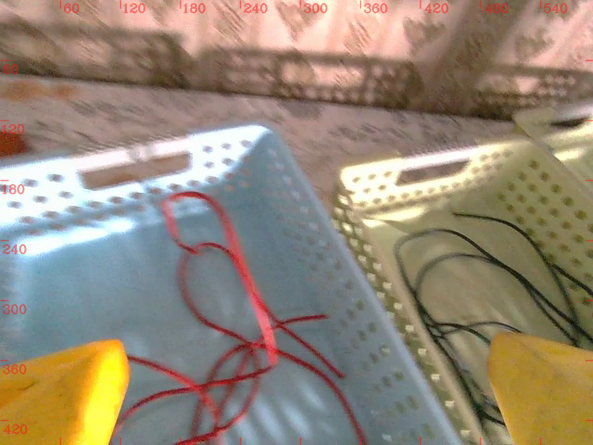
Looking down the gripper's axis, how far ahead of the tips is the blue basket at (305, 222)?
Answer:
Approximately 164 millimetres
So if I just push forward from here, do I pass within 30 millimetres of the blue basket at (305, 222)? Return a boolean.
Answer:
False
